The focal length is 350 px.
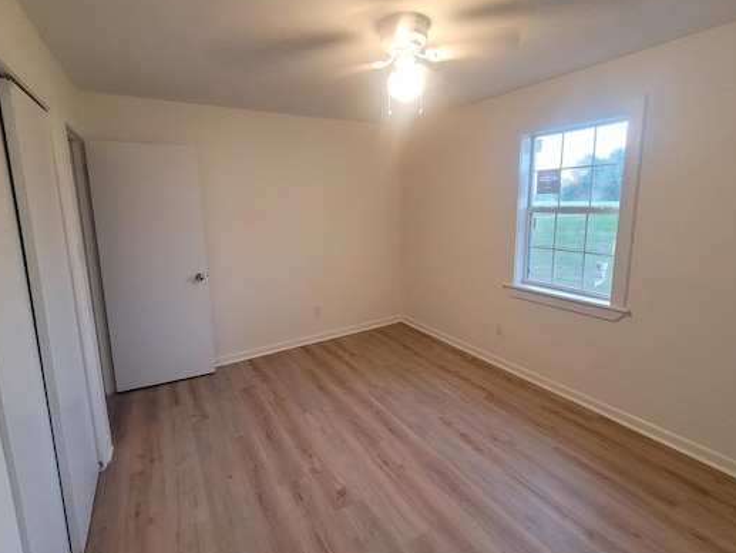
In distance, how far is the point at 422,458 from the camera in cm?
214

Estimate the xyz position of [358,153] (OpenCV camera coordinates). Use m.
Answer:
(-0.11, -1.35, 3.72)

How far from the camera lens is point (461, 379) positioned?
300 centimetres

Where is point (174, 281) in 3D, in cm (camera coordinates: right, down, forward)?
(-162, 3, 294)

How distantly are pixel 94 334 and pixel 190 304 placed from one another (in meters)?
0.82

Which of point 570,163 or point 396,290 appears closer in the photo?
point 570,163

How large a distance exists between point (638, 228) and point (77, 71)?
3641 mm

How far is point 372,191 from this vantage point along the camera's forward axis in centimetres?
390

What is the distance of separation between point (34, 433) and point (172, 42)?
185 cm

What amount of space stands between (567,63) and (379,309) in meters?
2.98

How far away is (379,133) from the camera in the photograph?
380 cm

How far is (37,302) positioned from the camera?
136 cm

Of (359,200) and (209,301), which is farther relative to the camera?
(359,200)

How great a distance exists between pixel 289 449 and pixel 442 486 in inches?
36.4

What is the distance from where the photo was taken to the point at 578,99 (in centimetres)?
231

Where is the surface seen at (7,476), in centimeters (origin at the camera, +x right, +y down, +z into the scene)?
(-98, 54, 99)

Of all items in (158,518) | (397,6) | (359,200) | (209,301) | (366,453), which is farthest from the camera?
(359,200)

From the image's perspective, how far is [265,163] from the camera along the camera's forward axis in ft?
10.7

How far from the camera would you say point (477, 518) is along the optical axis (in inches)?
68.7

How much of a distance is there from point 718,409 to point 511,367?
130 cm

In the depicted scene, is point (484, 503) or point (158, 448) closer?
point (484, 503)

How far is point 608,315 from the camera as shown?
2347 millimetres

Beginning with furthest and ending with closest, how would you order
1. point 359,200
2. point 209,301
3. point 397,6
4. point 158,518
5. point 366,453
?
point 359,200
point 209,301
point 366,453
point 158,518
point 397,6
